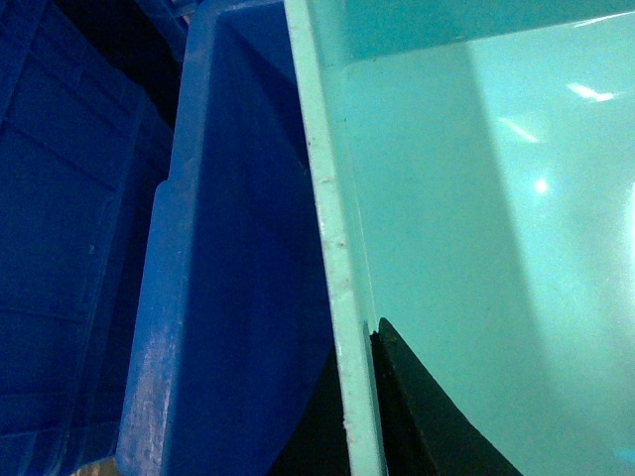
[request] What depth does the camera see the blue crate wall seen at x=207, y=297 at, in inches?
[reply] Roughly 7 inches.
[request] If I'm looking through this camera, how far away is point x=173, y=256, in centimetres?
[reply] I'd say 17 centimetres.
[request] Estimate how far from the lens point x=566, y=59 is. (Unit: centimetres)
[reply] Close to 16 centimetres.
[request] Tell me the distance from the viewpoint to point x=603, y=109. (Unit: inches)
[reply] Somewhere near 6 inches.
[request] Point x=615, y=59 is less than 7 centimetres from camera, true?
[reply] nope
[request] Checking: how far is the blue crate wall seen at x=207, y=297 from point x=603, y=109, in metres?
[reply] They're about 0.18 metres apart.
